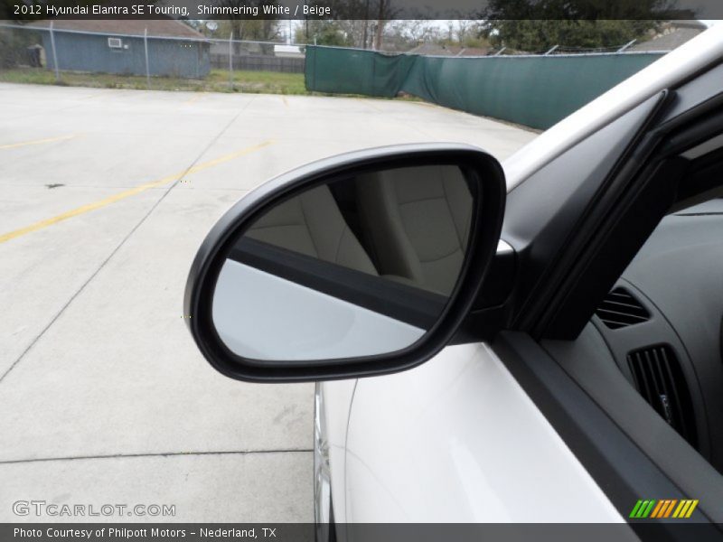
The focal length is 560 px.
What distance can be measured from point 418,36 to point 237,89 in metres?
26.9

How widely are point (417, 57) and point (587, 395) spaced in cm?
2878

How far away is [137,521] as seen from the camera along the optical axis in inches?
90.6

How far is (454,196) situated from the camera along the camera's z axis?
1.03 m

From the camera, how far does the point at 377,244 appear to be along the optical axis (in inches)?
42.3

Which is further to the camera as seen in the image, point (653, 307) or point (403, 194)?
point (653, 307)

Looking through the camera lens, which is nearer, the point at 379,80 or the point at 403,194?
the point at 403,194

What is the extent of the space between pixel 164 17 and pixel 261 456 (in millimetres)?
59114

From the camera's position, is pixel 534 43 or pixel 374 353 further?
pixel 534 43

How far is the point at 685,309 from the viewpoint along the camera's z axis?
146 centimetres

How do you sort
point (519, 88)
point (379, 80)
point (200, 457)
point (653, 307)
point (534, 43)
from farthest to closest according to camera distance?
point (534, 43) → point (379, 80) → point (519, 88) → point (200, 457) → point (653, 307)

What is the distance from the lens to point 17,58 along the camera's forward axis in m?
26.6

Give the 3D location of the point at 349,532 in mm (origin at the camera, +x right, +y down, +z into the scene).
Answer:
(-30, 637, 1354)

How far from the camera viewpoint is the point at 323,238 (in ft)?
3.47

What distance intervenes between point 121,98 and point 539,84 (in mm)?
14568

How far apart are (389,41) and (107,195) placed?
46047 mm

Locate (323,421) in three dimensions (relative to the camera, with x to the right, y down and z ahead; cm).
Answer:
(-13, 51, 189)

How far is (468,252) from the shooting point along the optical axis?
99cm

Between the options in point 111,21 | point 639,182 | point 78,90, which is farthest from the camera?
point 111,21

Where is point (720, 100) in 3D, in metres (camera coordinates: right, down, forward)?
(0.51, -0.24, 0.79)

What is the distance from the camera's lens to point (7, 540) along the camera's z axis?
215 centimetres

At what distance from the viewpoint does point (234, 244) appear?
0.95m

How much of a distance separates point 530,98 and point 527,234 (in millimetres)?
16722
